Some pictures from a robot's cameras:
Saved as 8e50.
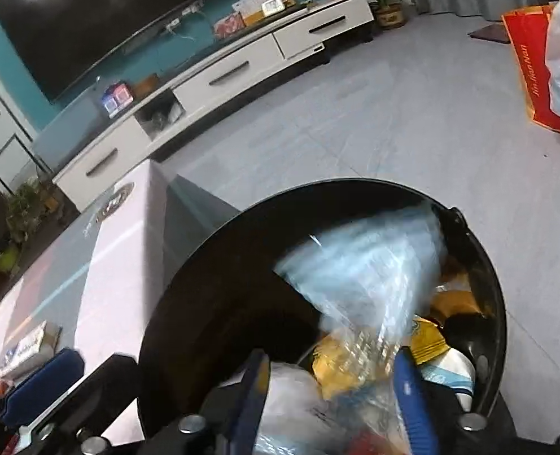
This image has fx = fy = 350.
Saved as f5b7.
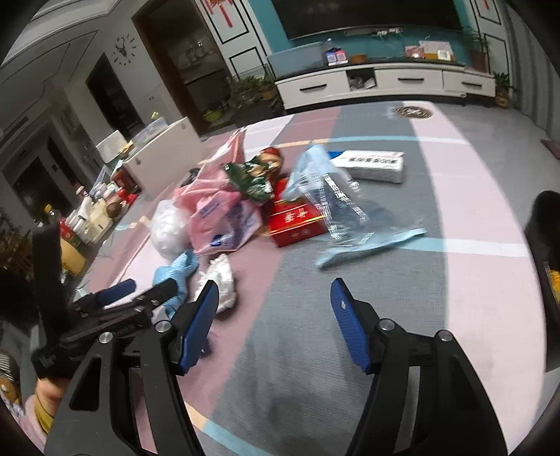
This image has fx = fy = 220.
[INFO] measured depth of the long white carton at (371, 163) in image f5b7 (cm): 23.1
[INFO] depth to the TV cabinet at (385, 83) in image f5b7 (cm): 138.1
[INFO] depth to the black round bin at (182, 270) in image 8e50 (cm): 25.5
